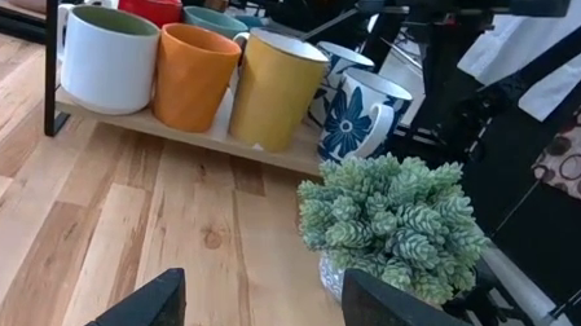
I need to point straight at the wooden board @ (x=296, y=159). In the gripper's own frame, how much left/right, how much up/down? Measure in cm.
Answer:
6.9 right; 5.6 down
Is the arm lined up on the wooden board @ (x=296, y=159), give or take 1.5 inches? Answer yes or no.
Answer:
No.
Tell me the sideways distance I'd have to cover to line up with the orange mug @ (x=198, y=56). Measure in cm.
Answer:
4.5 left
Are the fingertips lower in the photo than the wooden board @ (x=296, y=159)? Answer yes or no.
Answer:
Yes.
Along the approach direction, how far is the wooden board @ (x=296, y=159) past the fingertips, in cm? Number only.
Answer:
41.2
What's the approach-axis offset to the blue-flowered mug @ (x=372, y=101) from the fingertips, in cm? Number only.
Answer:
38.0
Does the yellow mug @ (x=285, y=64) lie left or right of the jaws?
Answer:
right
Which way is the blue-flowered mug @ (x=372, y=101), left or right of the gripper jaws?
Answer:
right
